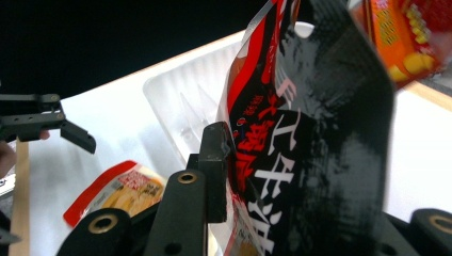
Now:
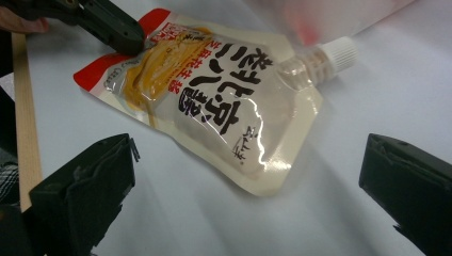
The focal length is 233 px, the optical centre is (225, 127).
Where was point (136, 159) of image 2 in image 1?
out of view
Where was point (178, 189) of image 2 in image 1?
out of view
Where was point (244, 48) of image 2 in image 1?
hidden
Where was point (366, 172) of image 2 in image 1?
on the gripper
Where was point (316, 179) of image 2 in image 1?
out of view
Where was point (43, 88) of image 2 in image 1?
[38, 222]
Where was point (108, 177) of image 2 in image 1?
on the gripper
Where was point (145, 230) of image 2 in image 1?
out of view
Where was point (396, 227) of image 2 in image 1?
out of view
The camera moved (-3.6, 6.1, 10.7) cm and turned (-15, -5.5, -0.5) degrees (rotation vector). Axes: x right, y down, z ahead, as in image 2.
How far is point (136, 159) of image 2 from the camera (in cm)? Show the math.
In image 1: out of view, so can't triangulate
Depth ≈ 13.5 cm
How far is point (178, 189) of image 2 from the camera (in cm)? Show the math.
In image 1: out of view, so can't triangulate
Depth ≈ 12.4 cm
